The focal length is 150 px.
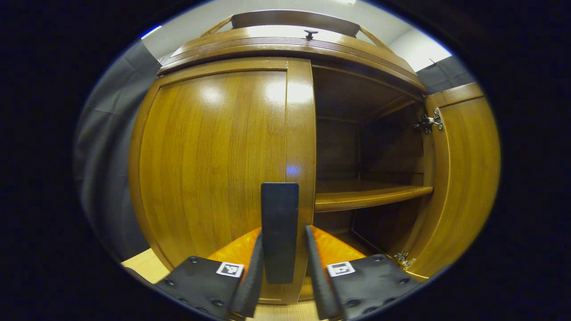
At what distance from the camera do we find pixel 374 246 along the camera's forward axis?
308 millimetres

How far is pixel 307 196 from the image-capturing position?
0.485 ft

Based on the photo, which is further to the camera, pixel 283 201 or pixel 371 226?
pixel 371 226

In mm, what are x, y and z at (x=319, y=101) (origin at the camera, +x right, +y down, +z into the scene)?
(90, -175, 325)

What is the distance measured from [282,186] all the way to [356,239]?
497 mm

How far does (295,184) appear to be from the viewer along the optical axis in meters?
0.124

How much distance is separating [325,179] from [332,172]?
0.119ft

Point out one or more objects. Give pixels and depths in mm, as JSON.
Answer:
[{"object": "matt black handle", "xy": [279, 232], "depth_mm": 118}]

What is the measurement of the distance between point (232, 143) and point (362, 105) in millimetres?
340

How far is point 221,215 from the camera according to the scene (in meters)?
0.143

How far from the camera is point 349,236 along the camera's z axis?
450 millimetres

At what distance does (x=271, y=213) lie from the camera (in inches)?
4.72

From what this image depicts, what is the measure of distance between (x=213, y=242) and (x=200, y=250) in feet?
0.112

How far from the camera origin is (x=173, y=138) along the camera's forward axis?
0.140 metres

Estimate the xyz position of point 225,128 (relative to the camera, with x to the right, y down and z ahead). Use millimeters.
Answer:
(-67, -45, 149)

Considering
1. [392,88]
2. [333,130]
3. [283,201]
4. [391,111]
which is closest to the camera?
[283,201]

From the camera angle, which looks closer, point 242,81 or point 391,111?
point 242,81

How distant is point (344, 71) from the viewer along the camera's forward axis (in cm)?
18.0
